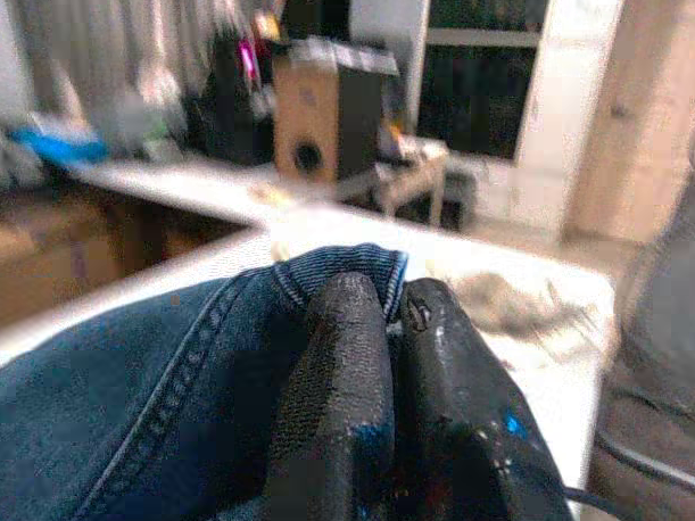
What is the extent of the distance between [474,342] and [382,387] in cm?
1.8

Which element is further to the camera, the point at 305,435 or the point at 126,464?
the point at 126,464

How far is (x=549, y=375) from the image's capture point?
62.1 centimetres

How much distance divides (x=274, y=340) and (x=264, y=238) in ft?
2.853

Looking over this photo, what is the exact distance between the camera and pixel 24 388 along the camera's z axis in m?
0.125

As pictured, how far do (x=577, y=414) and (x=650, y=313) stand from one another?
45.2 cm

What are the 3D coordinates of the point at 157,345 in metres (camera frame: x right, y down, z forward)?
(-0.047, 0.021, 0.112)

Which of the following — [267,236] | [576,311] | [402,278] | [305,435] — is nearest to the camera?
[305,435]

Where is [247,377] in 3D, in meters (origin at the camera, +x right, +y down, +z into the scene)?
(-0.023, 0.027, 0.104)

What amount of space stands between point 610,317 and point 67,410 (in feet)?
2.322

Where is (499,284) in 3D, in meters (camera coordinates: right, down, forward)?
(0.222, 0.036, 0.664)

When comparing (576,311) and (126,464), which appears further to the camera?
(576,311)

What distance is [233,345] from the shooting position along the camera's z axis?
0.105 m

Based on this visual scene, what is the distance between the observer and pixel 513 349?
661 mm

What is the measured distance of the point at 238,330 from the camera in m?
0.105

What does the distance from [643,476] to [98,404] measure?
1.009 metres

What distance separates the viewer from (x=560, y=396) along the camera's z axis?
583 mm

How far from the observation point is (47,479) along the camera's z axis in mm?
108

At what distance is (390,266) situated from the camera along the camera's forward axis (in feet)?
0.314

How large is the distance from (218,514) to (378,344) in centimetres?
6.4

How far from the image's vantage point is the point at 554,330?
0.670 metres

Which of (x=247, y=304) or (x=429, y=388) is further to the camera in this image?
(x=247, y=304)

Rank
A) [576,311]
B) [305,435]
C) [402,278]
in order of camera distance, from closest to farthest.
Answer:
1. [305,435]
2. [402,278]
3. [576,311]
